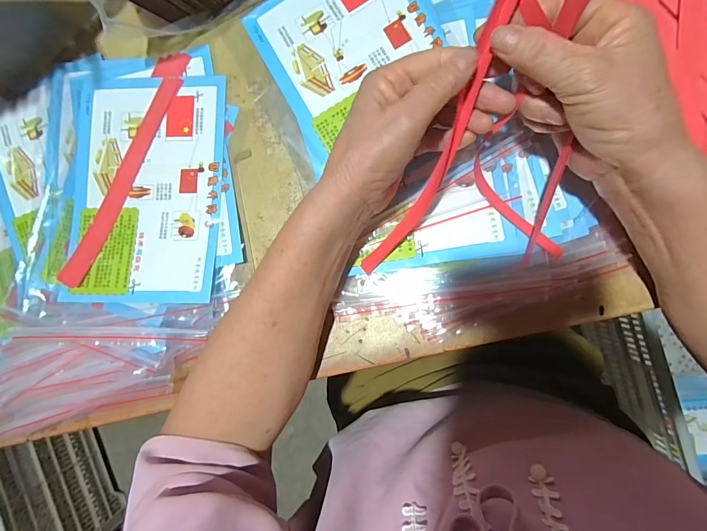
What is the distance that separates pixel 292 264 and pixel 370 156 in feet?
0.289

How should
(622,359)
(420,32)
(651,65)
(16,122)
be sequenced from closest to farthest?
(651,65) → (420,32) → (16,122) → (622,359)

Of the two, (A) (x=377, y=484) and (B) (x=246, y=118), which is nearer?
(A) (x=377, y=484)

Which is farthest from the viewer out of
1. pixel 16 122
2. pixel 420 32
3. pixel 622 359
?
pixel 622 359

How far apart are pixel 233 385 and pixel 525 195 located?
266 millimetres

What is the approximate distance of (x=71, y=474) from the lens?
1.075 metres

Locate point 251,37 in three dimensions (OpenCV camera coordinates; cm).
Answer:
(-9.6, -21.3, 34.3)

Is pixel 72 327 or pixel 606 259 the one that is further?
pixel 72 327

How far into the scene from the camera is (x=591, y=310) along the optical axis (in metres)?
0.290

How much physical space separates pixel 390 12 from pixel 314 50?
7.4 centimetres

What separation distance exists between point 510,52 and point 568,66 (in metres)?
0.033

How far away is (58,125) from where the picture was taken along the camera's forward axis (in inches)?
14.32

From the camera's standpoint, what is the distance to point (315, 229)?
0.244m

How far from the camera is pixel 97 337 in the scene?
0.319m

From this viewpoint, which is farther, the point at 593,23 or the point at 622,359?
the point at 622,359

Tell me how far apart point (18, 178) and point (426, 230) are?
1.310 feet

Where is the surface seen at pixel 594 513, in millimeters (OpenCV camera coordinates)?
(146, 150, 222)

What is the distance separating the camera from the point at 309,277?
259mm

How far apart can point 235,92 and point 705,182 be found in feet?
1.170

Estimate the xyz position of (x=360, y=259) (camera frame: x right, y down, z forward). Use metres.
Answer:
(0.006, -0.005, 0.309)

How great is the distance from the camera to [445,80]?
8.58 inches

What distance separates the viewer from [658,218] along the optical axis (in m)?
0.224

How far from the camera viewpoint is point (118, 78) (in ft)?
1.175
